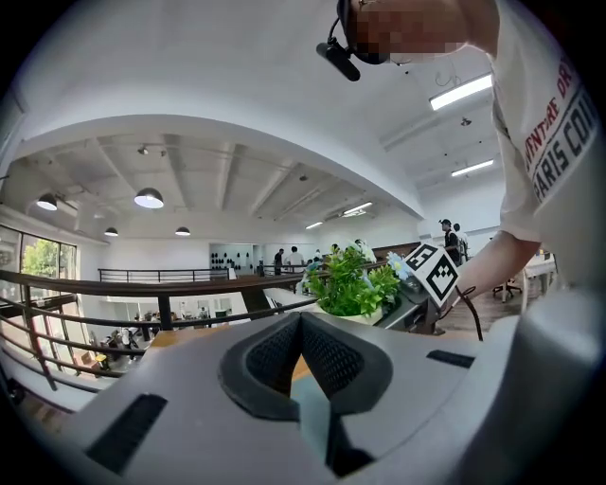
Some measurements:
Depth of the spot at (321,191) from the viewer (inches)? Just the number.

188.2

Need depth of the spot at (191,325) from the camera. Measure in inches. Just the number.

24.4

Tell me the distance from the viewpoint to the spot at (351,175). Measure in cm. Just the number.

174.7

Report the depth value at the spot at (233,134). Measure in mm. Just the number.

956

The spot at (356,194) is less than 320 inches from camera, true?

yep

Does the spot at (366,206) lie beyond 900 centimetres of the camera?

nope

